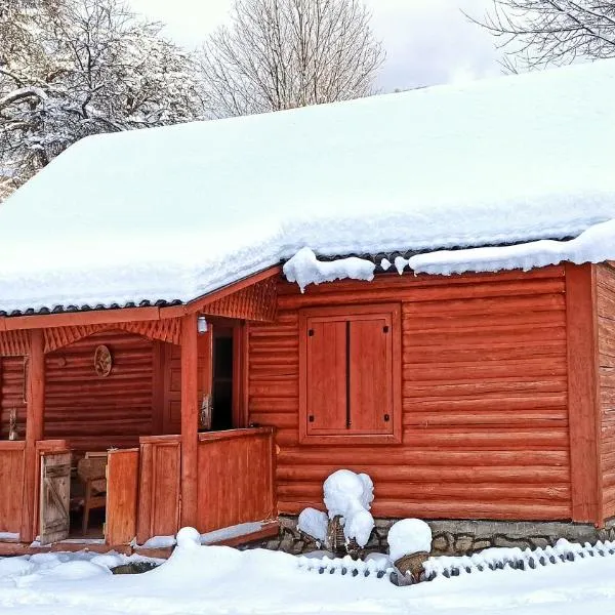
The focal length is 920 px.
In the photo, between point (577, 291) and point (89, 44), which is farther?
point (89, 44)

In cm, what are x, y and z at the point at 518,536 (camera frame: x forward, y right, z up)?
(1009, 232, -252)

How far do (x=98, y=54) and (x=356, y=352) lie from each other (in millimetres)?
21669

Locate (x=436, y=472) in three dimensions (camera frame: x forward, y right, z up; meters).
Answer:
(10.55, 1.48, -1.89)

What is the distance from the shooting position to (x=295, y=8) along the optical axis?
113 feet

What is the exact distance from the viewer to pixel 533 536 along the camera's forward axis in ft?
32.9

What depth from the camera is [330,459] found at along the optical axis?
11055mm

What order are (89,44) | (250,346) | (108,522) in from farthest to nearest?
(89,44)
(250,346)
(108,522)

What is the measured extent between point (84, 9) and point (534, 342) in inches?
1010

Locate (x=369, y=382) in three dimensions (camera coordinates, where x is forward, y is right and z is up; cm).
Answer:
(1086, 73, -89)

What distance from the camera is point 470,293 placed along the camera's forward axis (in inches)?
417

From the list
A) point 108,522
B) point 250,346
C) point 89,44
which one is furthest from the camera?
point 89,44

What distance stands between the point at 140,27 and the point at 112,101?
389 centimetres

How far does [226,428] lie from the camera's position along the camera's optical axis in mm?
11742

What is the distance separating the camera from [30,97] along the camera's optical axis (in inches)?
1114

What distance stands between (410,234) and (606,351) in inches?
103

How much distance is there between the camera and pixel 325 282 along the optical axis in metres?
11.1

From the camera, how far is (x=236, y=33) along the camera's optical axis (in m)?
35.8

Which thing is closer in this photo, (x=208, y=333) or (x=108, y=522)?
(x=108, y=522)

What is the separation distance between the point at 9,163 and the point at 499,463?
72.3 feet

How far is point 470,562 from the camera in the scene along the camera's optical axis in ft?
30.1

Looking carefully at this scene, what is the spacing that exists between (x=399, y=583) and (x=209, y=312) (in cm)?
341
